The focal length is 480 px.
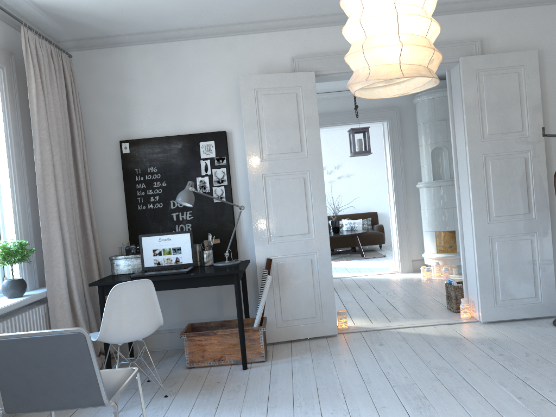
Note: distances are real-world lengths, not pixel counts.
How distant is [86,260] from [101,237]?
358mm

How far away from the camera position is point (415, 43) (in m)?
1.56

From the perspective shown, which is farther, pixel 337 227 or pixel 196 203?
pixel 337 227

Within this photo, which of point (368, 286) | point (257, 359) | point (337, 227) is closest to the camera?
point (257, 359)

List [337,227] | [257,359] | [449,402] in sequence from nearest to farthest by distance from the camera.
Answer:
1. [449,402]
2. [257,359]
3. [337,227]

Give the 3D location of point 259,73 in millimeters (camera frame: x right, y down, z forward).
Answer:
(-167, -1282, 4294)

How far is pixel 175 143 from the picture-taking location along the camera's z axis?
4.26 meters

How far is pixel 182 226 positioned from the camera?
4.28 metres

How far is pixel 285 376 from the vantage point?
3423 mm

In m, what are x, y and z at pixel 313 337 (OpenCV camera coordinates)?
(0.31, 1.08, 4.30)

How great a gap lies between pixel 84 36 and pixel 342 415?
367 centimetres

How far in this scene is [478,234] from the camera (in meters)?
4.22

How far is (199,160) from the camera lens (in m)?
4.27

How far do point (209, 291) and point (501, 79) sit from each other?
3.18 m

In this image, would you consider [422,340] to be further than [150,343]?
No

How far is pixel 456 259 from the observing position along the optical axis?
6692mm

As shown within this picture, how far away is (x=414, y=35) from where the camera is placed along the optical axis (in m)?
1.58

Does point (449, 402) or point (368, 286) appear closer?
point (449, 402)

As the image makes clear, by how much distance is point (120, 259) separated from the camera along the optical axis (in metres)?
3.98

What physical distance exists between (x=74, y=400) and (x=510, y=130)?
392cm

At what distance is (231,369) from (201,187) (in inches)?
62.3

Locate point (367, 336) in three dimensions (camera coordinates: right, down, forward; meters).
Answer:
(0.78, 1.04, 4.21)

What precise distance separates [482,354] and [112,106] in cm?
367
